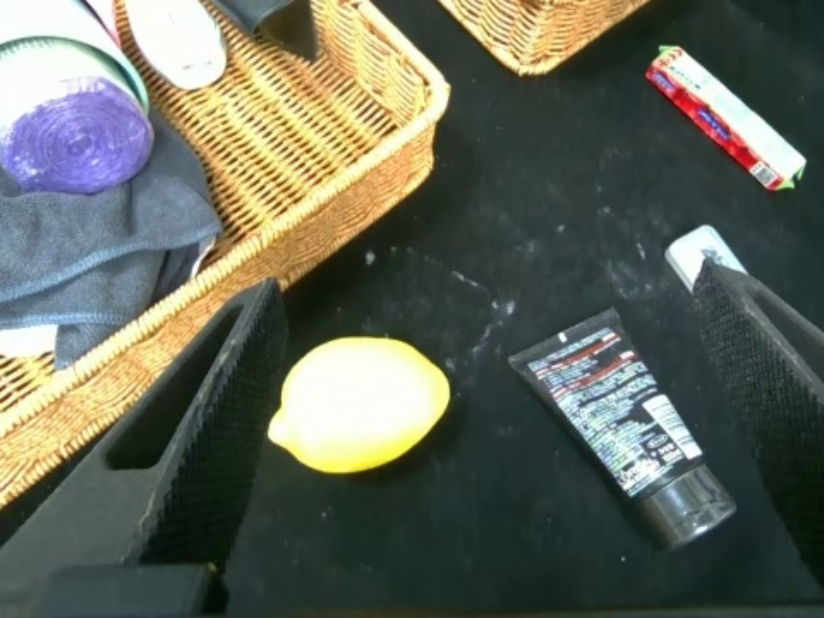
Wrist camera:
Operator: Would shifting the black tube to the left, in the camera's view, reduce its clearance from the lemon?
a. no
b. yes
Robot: b
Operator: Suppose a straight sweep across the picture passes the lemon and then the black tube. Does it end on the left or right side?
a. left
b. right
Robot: b
